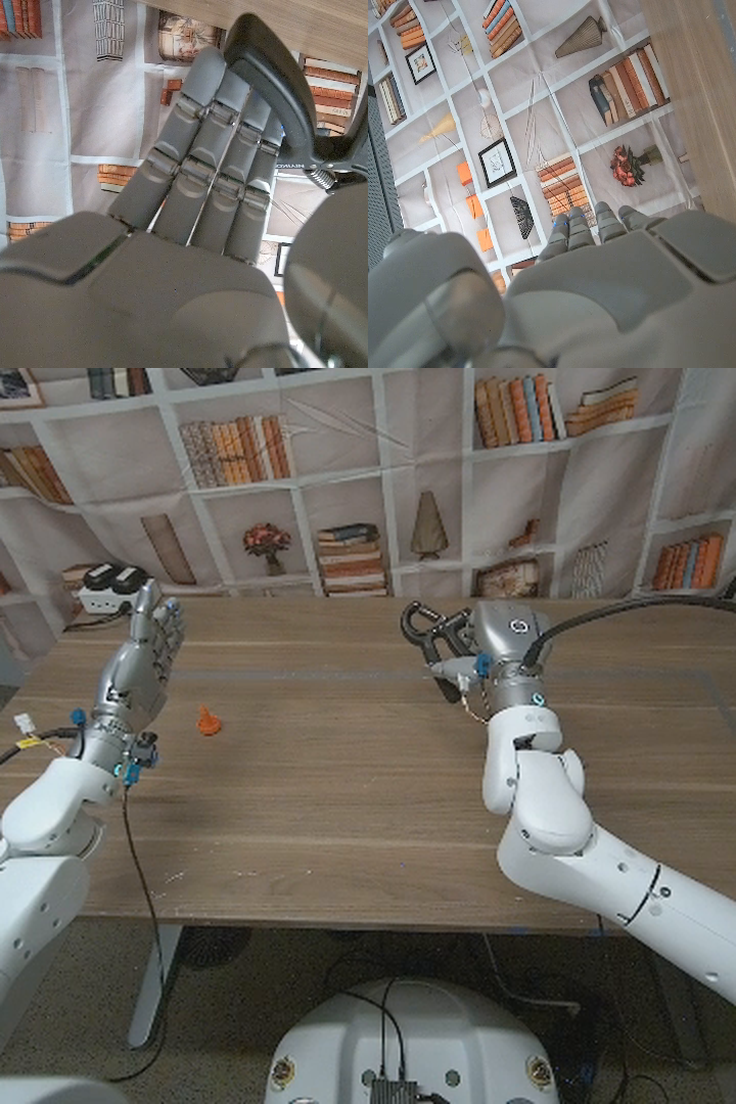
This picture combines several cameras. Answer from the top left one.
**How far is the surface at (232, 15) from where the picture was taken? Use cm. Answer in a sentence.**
From the lens, the surface at (232, 15) is about 42.8 centimeters away.

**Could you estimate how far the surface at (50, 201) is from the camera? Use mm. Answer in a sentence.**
The surface at (50, 201) sits 688 millimeters from the camera.

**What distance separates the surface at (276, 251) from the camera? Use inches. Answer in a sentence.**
The surface at (276, 251) sits 22.9 inches from the camera.

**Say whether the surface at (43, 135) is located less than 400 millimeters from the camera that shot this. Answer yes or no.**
no

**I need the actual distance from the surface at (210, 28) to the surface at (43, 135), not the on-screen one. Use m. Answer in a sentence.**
A straight line from the surface at (210, 28) to the surface at (43, 135) would be 0.466 meters long.

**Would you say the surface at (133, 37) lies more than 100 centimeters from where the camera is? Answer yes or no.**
no

